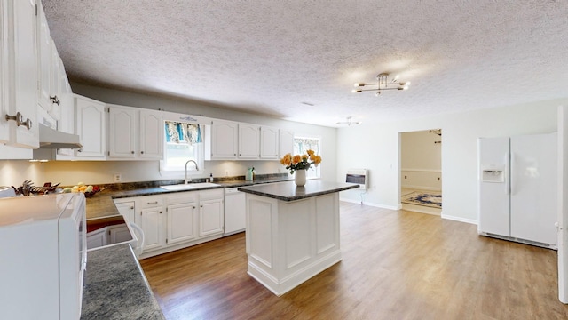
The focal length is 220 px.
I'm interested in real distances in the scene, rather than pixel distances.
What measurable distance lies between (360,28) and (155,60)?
6.55ft

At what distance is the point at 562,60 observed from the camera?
7.45 feet

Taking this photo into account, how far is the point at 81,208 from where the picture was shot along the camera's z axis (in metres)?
0.76

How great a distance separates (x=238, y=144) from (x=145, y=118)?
5.20 feet

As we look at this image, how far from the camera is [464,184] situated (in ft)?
15.1

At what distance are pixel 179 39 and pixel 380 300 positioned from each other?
9.89 feet

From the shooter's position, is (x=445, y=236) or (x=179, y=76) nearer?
(x=179, y=76)

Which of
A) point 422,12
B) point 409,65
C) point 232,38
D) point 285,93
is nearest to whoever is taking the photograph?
point 422,12

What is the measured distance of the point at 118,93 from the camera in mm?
3234

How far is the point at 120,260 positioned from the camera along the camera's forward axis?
111cm

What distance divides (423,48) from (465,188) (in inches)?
155

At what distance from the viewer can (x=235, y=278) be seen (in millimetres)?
2498

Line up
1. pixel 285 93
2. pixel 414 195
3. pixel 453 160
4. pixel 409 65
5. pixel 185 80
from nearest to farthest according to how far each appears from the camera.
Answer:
pixel 409 65, pixel 185 80, pixel 285 93, pixel 453 160, pixel 414 195

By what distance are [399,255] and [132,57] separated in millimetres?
4006

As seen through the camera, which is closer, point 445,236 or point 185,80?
point 185,80

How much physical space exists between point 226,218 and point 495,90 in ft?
15.0

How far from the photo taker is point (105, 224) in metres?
1.65

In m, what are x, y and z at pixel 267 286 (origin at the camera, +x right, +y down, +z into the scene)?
(-0.17, 1.34, 2.33)

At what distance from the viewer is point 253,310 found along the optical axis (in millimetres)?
1984

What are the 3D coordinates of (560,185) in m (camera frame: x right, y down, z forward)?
(2.65, 0.24, 2.11)

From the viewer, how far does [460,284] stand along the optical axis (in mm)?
2365

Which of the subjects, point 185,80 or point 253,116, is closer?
point 185,80

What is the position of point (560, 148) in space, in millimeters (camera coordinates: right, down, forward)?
(2650, -115, 2109)
